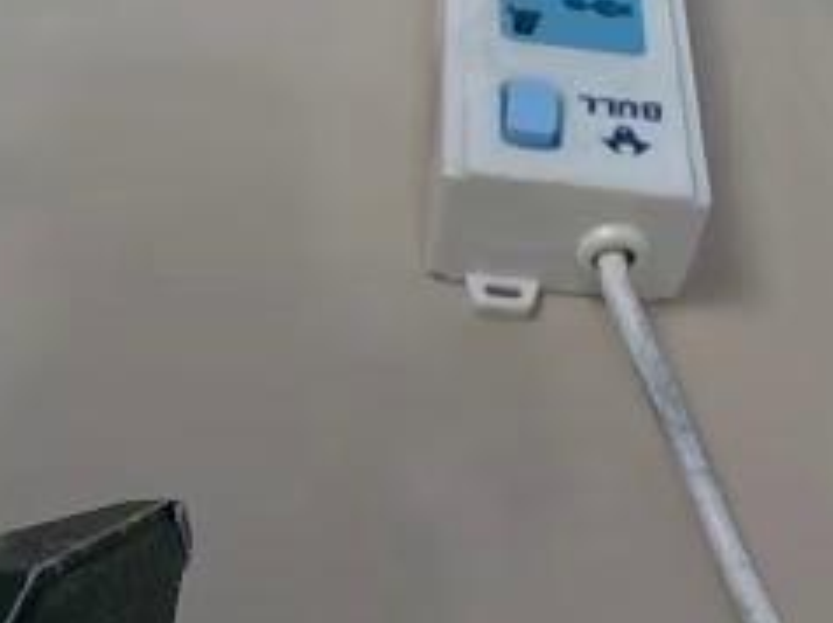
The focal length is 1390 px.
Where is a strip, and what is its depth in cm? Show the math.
Position in the image: (554, 29)
Opposite edges: (438, 14), (687, 27)
Size in pixels = sqrt((687 - 438)**2 + (27 - 14)**2) = 249 px
Real size ~ 6.0 cm
Distance from the camera = focal length * real size / size in pixels = 1390 * 6.0 / 249 = 33.5 cm
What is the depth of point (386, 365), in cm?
30.2
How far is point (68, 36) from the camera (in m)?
0.343
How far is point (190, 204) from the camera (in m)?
0.318
